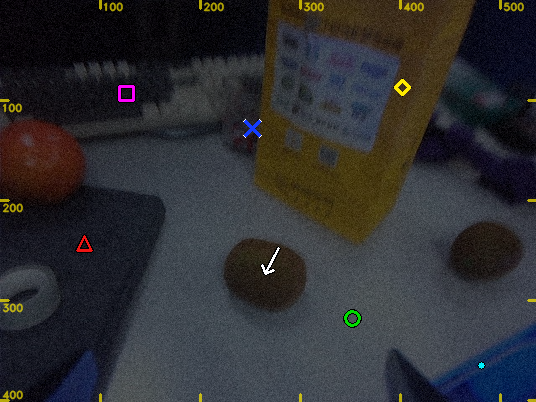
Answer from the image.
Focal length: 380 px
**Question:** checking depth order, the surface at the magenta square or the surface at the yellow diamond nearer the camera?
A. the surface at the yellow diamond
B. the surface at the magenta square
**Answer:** A

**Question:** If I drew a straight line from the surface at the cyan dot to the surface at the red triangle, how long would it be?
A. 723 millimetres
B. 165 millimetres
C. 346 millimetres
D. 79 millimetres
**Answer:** C

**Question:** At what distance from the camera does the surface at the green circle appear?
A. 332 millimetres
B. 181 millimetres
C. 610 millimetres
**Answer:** A

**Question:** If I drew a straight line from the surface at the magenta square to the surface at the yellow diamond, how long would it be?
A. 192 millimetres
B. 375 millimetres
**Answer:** B

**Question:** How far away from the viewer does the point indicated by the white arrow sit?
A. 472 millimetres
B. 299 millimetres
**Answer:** B

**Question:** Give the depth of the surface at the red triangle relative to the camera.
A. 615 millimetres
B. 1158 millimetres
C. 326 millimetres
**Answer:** C

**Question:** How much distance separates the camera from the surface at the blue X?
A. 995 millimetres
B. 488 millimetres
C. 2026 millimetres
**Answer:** B

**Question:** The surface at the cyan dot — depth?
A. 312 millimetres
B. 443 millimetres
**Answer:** A

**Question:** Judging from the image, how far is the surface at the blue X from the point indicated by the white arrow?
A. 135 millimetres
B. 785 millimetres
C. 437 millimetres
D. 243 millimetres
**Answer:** D

